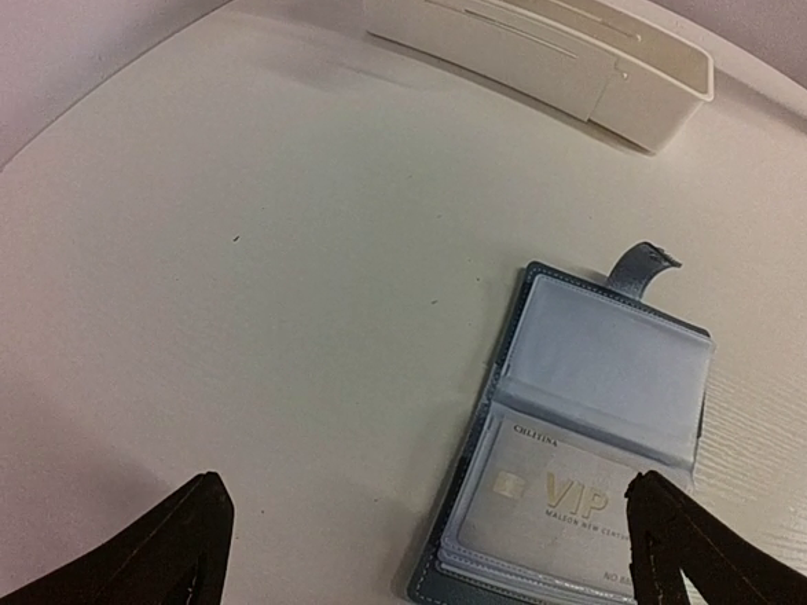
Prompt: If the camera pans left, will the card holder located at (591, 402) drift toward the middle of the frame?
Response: No.

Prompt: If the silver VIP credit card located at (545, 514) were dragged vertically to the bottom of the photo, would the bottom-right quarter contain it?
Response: Yes.

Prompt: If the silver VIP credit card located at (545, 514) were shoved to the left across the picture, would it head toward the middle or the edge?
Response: The middle.

